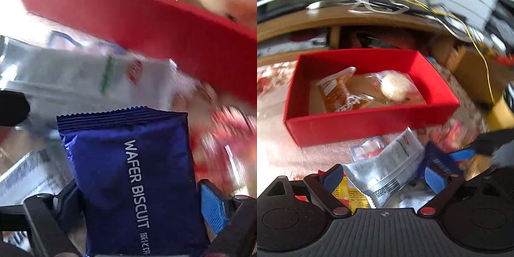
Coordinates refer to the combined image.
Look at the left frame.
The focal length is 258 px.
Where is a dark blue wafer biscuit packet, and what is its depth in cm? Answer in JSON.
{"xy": [135, 170], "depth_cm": 12.1}
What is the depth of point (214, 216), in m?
0.104
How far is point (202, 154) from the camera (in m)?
0.168
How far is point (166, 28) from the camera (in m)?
0.156
